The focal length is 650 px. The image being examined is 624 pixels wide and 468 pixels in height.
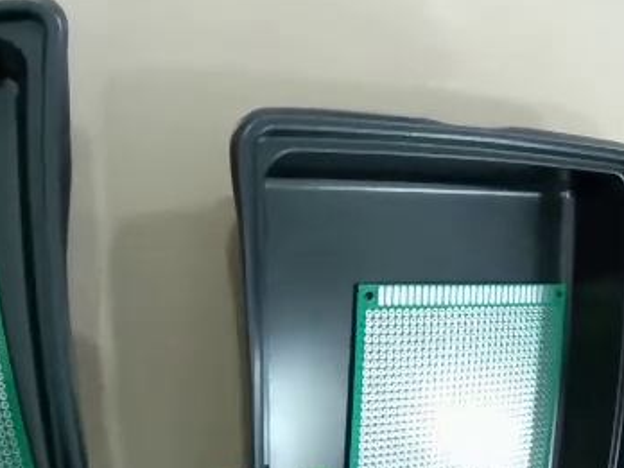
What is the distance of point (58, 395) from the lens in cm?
12.9

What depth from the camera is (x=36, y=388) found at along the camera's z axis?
14.9cm

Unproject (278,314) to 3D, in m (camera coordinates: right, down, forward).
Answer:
(-0.009, 0.021, 0.167)

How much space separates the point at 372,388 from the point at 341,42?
0.101m

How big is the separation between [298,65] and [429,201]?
53 millimetres

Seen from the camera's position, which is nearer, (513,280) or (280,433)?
(280,433)

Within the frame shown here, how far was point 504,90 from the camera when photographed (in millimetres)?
207

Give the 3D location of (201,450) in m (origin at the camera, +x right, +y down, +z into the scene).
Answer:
(-0.031, 0.060, 0.172)

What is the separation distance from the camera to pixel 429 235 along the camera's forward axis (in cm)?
18.2

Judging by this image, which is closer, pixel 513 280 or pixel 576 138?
pixel 576 138

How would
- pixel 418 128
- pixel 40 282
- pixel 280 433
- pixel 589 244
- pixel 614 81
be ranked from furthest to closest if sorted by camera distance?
pixel 614 81 → pixel 589 244 → pixel 280 433 → pixel 418 128 → pixel 40 282

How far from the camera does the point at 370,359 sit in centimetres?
18.1

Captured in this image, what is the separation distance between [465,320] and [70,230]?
11.8 centimetres

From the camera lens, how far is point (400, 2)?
0.192m

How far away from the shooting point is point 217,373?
17.3cm

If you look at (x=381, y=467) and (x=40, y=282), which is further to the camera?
(x=381, y=467)

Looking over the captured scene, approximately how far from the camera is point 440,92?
0.648 ft

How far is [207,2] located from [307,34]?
0.099 ft

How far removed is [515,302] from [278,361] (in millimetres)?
82

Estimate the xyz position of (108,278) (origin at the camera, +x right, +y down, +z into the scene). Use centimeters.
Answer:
(-5.3, 1.1, 16.2)

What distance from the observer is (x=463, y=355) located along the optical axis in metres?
0.195

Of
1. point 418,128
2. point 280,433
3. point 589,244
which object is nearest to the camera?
point 418,128
